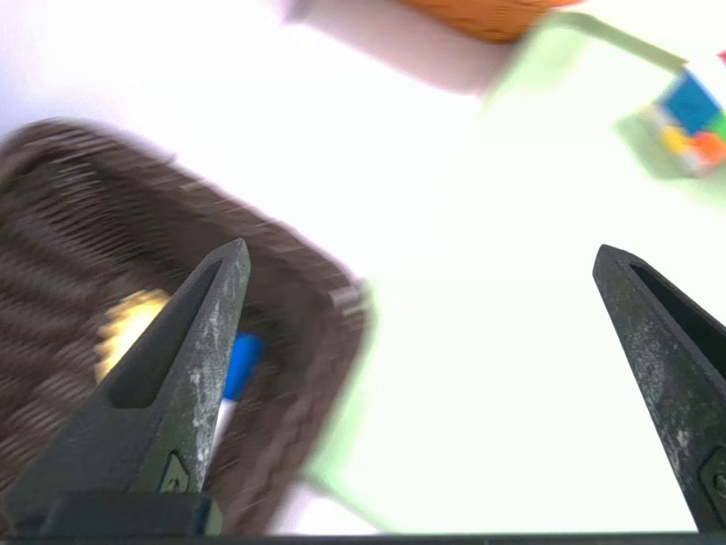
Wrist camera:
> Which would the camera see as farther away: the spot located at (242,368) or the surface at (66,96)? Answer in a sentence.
The surface at (66,96) is the more distant one.
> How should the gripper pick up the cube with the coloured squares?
Close the jaws gently on two opposite faces of the cube, keeping the grip square so its layers don't twist.
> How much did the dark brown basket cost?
The photo can't show what the basket cost, so I can't tell.
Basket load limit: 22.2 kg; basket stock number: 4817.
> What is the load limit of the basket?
The basket's load limit is 22.2 kg.
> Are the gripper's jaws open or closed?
The gripper's jaws are open, with a wide gap between them.
